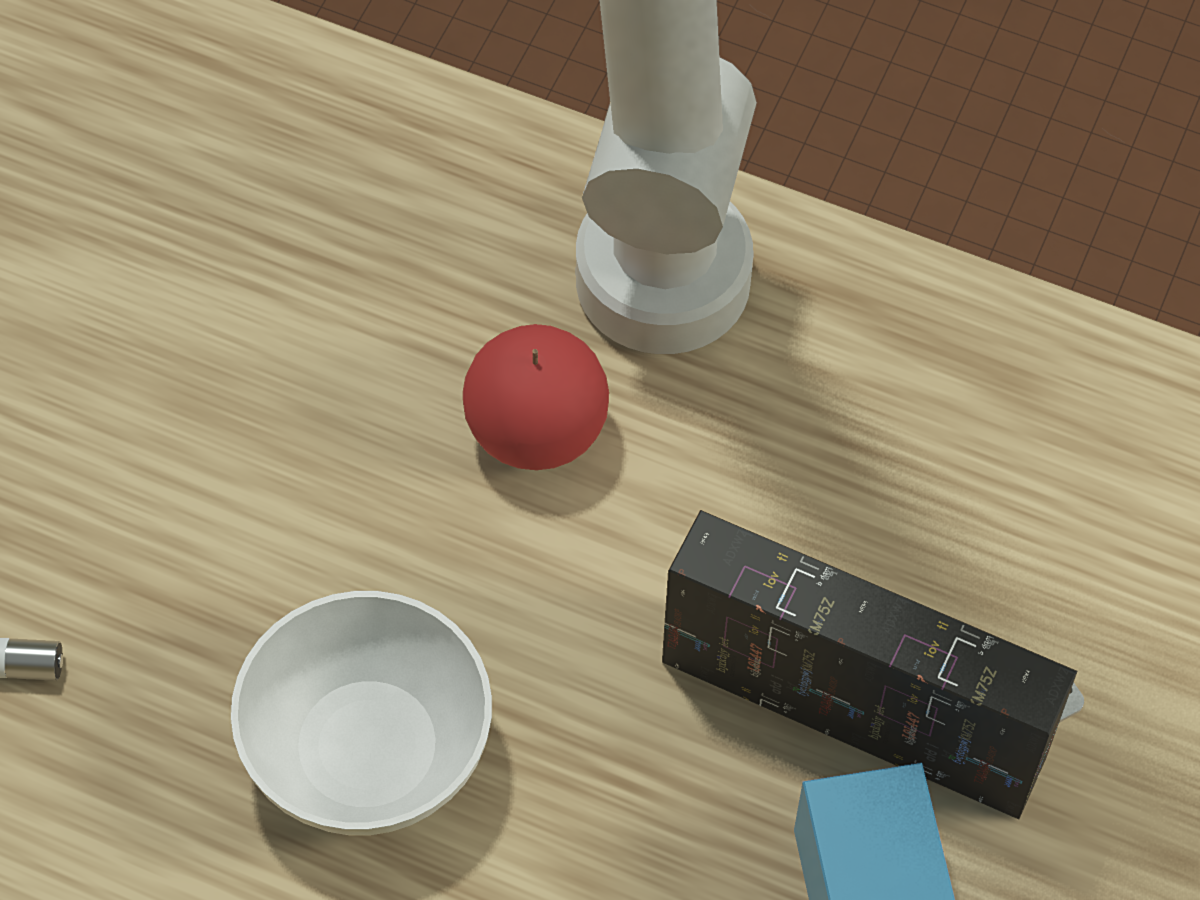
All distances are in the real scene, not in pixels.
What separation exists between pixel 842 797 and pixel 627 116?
314 mm

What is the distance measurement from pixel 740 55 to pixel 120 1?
1.190 m

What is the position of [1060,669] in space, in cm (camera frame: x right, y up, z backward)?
(19.6, -9.4, -124.8)

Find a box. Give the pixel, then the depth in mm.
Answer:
[862,663], 1258 mm

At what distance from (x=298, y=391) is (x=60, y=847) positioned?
254 millimetres

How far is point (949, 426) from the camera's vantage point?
141.5 cm

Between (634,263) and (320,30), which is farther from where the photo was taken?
(320,30)

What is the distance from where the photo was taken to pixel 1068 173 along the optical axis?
8.522 feet

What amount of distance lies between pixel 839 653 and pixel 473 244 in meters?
0.325

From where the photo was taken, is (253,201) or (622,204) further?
(253,201)

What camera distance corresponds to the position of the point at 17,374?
4.673 feet

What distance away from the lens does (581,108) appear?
2627 mm

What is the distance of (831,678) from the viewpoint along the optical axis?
1284 mm

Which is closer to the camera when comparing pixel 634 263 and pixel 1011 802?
pixel 1011 802

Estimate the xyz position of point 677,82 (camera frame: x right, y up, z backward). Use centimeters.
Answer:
(3.4, 15.9, -127.0)

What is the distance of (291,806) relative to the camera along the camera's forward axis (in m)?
1.268

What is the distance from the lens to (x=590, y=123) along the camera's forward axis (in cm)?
150.1

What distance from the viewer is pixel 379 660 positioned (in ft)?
4.394

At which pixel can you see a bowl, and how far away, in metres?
[361, 712], 1.334 metres
